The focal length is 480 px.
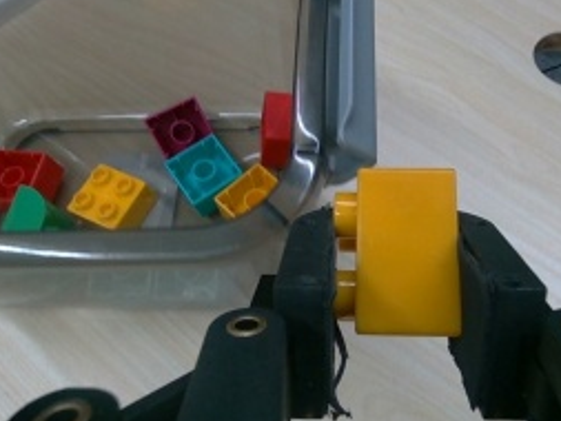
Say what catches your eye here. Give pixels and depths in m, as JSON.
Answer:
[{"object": "yellow brick", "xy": [409, 249], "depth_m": 0.090}, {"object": "red brick", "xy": [16, 176], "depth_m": 0.299}]

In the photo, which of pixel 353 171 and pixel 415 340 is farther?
pixel 415 340

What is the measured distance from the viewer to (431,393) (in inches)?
9.05

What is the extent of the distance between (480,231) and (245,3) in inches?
12.68

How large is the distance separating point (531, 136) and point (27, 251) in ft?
0.90

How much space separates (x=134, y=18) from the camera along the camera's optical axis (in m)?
0.37

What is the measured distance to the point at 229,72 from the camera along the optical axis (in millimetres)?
333

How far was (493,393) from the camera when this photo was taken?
74mm

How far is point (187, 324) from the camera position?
0.871ft

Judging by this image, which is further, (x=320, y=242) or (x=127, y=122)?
(x=127, y=122)

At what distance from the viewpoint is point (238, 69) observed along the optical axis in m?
0.33

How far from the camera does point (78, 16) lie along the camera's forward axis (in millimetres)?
379

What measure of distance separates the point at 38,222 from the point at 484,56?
11.45 inches

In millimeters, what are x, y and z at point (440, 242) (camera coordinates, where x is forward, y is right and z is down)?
(89, 31, 6)

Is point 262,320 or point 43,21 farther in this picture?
point 43,21

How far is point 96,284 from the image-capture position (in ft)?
0.74

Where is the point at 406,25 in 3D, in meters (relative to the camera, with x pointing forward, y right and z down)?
(0.339, 0.091, -0.133)

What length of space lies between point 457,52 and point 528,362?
297mm
